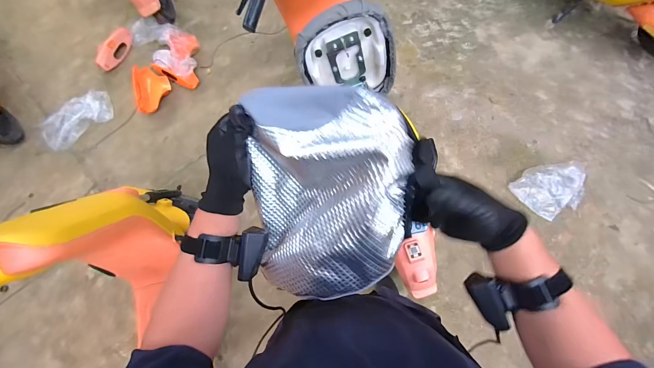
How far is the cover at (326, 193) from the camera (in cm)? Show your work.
Edges: (326, 86), (326, 300)
True span ~ 26.6 cm
Apparent span = 300 - 86 = 214 px
Focal length ~ 290 px
Distance from the camera = focal length * true span / apparent span = 290 * 26.6 / 214 = 36.0 cm
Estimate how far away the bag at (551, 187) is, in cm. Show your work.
Edges: (509, 189), (584, 189)
True span ~ 39.8 cm
Apparent span = 584 - 509 = 75 px
Distance from the camera = focal length * true span / apparent span = 290 * 39.8 / 75 = 153.9 cm
